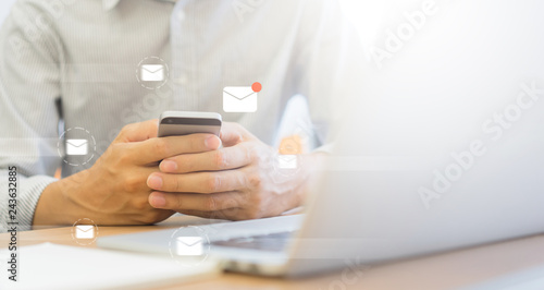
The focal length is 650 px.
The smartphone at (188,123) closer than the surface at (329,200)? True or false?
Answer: false
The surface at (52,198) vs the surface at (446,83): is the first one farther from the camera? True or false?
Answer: true
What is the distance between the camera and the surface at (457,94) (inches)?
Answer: 18.5 inches
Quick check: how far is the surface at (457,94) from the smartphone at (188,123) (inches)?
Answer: 11.6 inches
